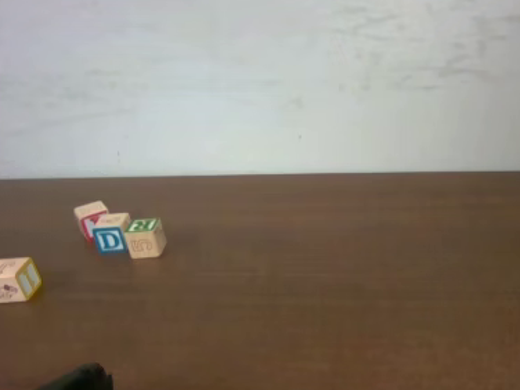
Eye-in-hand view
[request] Say whether the arm needs to shift left or right to align with the block at (10, 280).
[reply] left
[request] how far forward along the approach axis is the block at (10, 280) relative to the finger tips
Round it. Write numbers in words.
[reply] twenty-six centimetres
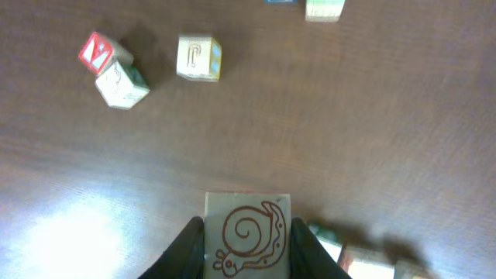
[request] Say whether the arm needs to shift left or right to align with the block at (102, 50).
[reply] left
[request] how far forward along the approach axis is the block at (102, 50) relative to the finger tips
Round it. Write numbers in words.
[reply] nineteen centimetres
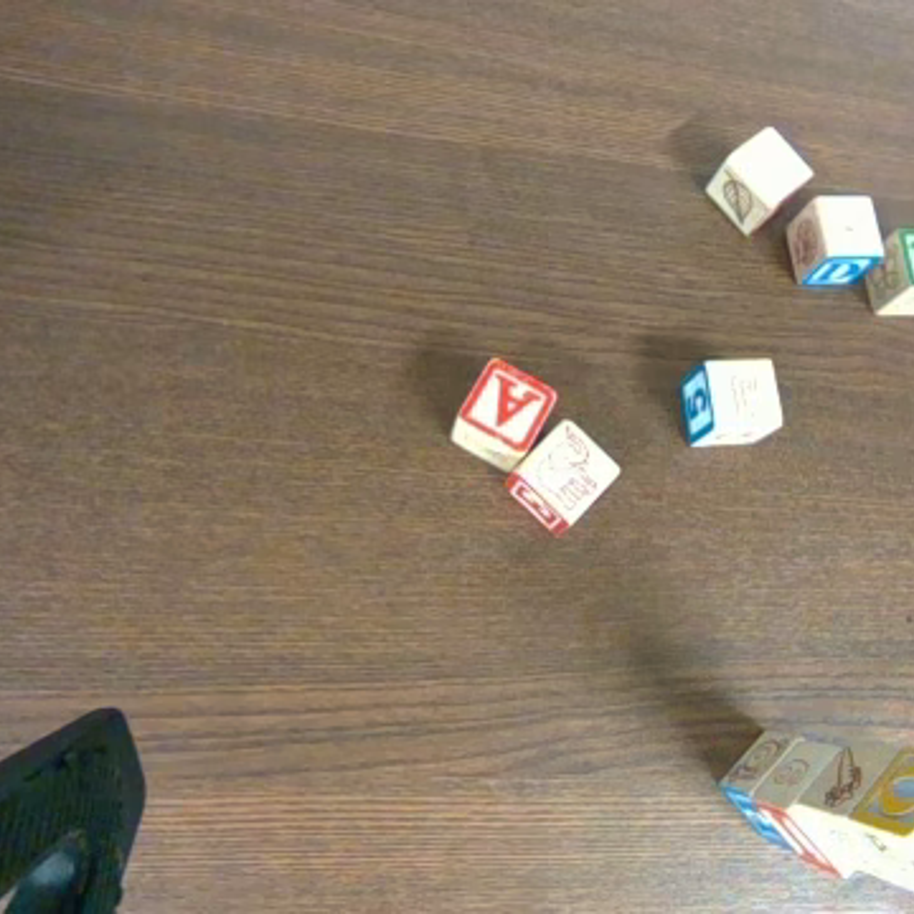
[request] Say whether the arm needs to shift left or right to align with the block at (760, 176).
[reply] right
[request] how far forward along the approach axis is the block at (760, 176) relative to the finger tips
Round it. Write numbers in words.
[reply] thirty-two centimetres
